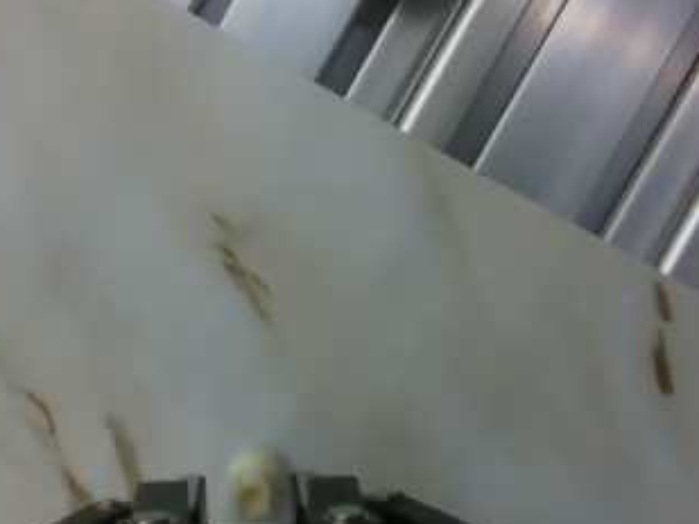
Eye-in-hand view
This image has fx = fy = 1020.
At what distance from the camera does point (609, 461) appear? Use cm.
28.6 cm
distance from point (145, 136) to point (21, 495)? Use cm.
10.4 cm
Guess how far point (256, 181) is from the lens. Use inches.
10.9 in
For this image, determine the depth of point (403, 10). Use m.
0.279 m
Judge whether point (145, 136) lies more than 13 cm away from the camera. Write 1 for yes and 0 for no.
1
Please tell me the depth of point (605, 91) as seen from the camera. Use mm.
284 mm
